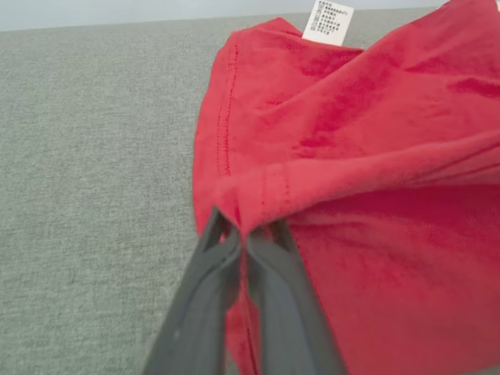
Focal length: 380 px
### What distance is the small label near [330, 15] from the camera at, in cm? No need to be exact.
25 centimetres

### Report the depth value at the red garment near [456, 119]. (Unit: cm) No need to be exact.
21 centimetres

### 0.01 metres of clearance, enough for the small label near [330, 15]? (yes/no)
no

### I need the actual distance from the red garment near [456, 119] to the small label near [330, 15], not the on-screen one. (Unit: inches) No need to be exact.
4 inches

